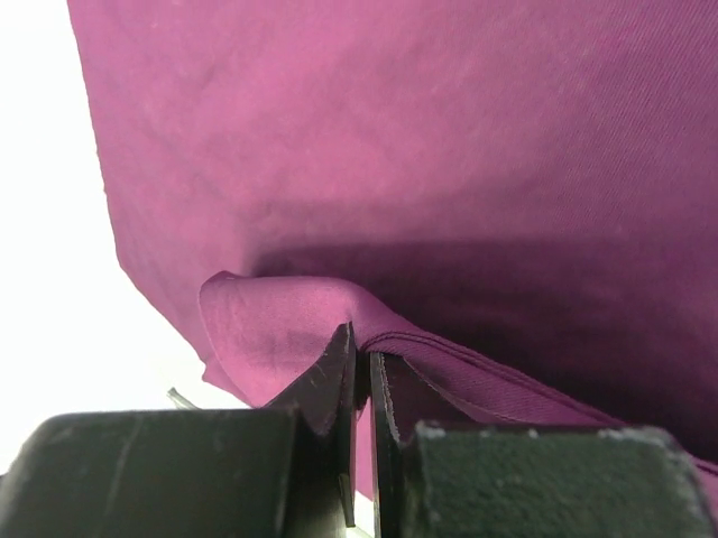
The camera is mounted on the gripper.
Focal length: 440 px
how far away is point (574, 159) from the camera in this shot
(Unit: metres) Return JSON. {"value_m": 0.120}
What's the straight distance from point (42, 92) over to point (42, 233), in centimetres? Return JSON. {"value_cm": 29.8}
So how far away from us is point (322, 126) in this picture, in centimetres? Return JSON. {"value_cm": 17.1}
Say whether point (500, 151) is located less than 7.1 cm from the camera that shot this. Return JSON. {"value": false}
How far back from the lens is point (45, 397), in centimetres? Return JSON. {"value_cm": 63.3}
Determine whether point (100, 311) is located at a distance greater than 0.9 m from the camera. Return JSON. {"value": false}
